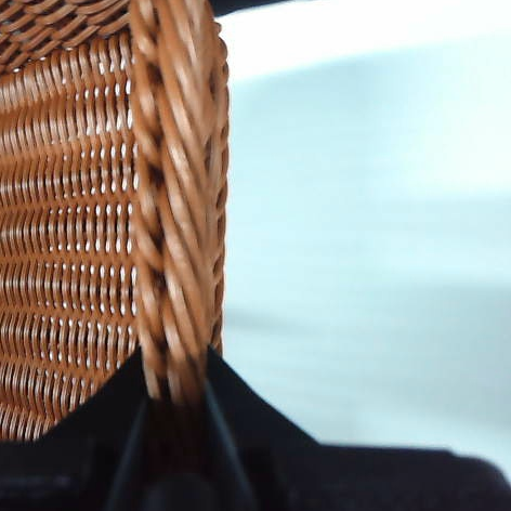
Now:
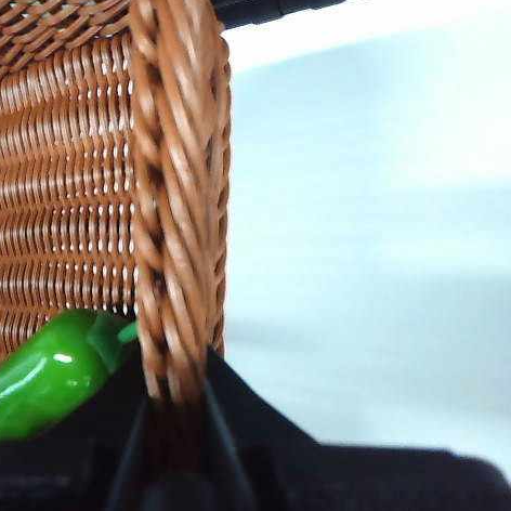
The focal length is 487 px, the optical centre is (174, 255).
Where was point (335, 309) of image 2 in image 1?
[371, 295]
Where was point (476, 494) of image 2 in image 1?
on the gripper
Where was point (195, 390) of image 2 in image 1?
on the gripper
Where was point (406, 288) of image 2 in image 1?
[447, 278]
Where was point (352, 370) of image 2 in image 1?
[387, 358]
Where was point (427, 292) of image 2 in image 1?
[468, 283]
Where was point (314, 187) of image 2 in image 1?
[353, 173]
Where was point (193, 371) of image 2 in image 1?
on the gripper
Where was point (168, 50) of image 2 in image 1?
moved
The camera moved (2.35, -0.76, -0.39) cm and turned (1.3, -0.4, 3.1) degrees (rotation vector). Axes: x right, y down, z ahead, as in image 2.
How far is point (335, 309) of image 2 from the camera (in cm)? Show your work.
In image 1: (371, 295)
Lens distortion: small
With the camera's turn undone = (371, 295) rotated by (-1.3, 0.4, -3.1) degrees = (378, 295)
Disparity in x = 378 - 335 = 43 px
Pixels from centre = 378 - 174 = 204 px
Depth = (focal length · move right - pixels from centre · move ahead) / disparity = (487 · 2.35 - 204 · (-0.39)) / 43 = (1144.45 - (-79.56)) / 43 = 1224.01 / 43 = 28.5 cm
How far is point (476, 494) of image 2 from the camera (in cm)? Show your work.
In image 1: it moves with the camera, so can't triangulate
Estimated depth ≈ 5.3 cm
